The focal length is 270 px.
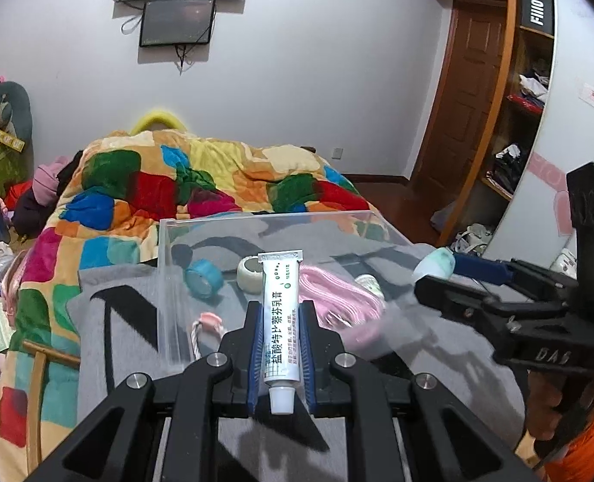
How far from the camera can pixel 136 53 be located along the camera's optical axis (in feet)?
3.213

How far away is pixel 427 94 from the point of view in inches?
77.39

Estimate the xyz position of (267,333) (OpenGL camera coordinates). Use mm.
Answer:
(-12, -40, -110)

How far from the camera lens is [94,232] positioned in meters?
0.427

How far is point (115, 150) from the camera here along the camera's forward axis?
52.5 cm

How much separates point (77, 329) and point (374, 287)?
34.9 cm

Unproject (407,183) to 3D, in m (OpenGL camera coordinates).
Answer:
(1.106, 0.568, -2.444)

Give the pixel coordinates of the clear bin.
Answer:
[213, 240]

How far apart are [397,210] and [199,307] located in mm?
1978

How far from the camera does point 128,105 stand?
3.779 ft

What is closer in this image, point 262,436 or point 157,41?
point 262,436

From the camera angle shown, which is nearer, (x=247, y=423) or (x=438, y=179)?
(x=247, y=423)

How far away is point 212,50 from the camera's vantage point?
1.172 metres

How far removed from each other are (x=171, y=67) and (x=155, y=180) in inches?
42.03

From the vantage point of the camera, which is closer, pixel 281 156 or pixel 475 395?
pixel 475 395

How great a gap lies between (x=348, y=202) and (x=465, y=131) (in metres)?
1.776

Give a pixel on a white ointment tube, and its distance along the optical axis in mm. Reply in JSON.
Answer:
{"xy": [281, 329], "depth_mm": 111}

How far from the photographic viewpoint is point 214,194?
695mm

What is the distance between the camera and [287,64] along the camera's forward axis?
4.626ft
